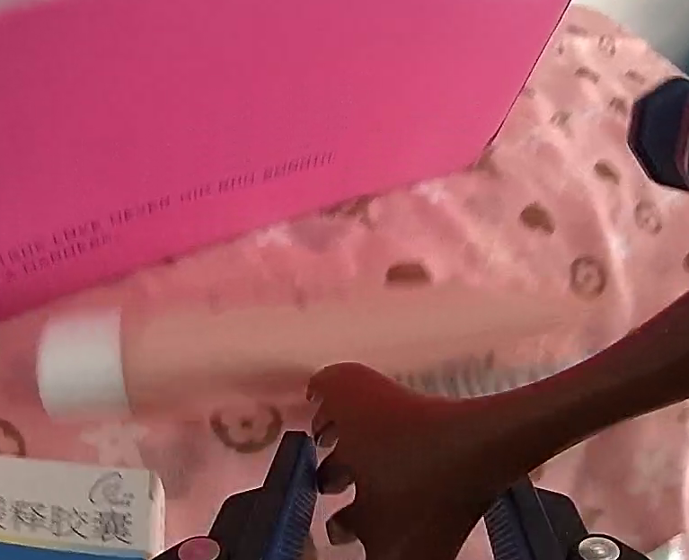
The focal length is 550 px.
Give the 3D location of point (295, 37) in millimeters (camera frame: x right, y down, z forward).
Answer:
(-15, -67, 143)

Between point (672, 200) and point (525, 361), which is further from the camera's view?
point (672, 200)

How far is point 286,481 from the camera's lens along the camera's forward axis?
0.098 metres

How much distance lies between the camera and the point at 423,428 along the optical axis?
0.098 metres

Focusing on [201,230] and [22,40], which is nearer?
[22,40]

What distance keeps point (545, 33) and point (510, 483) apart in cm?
18.0

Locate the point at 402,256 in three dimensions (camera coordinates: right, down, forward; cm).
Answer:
(2.3, -0.9, 21.4)

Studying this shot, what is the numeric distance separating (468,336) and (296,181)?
8.2 centimetres

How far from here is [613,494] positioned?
0.527 ft

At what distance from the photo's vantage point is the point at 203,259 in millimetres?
196

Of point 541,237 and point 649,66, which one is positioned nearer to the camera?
point 541,237

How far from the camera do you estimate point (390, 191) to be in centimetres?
23.6

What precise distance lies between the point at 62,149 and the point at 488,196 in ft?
0.602

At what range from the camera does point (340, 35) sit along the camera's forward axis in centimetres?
15.1

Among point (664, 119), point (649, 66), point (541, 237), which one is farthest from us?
point (649, 66)

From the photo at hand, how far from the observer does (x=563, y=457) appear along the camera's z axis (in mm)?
168

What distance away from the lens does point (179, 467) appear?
0.482 ft

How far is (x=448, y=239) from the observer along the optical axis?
0.735 feet

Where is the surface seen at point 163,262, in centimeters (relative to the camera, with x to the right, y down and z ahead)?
(-6.5, -0.6, 19.2)

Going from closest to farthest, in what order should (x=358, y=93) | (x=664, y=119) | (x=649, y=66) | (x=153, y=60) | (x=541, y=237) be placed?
1. (x=664, y=119)
2. (x=153, y=60)
3. (x=358, y=93)
4. (x=541, y=237)
5. (x=649, y=66)

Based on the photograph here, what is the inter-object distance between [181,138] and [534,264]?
0.151 m

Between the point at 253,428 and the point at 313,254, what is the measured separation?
0.073m

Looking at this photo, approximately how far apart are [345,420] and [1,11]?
117 millimetres
